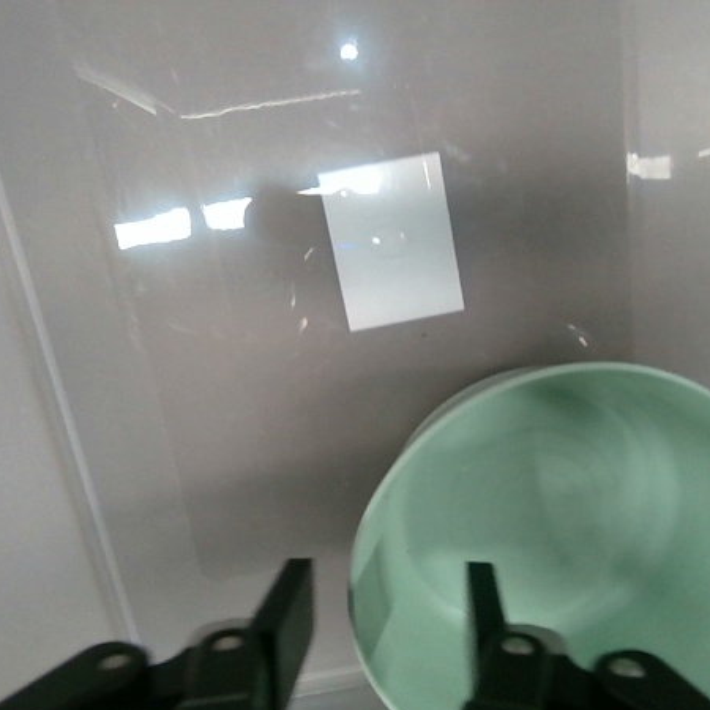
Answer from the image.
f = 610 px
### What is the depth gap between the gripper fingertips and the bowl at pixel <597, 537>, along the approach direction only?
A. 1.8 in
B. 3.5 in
A

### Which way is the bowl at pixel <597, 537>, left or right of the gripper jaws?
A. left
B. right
B

